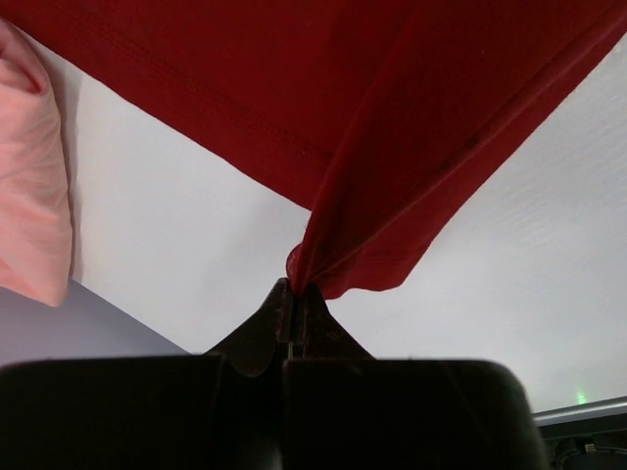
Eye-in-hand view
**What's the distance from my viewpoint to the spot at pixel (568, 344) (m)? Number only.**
0.217

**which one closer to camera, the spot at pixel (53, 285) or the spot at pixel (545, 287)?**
spot at pixel (545, 287)

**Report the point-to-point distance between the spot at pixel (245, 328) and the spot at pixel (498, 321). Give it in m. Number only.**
0.182

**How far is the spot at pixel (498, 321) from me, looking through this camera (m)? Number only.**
0.223

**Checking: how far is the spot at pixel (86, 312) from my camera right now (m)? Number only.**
0.369

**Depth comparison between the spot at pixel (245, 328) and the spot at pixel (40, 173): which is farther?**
spot at pixel (40, 173)

